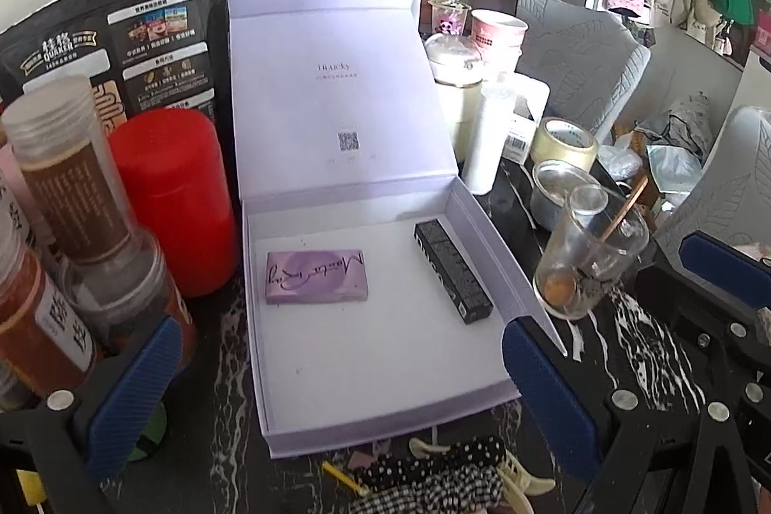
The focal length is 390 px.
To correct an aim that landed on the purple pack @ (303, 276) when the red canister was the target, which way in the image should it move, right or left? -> left
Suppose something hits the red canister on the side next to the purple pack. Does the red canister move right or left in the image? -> left
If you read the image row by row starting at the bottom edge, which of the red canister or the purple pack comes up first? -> the purple pack
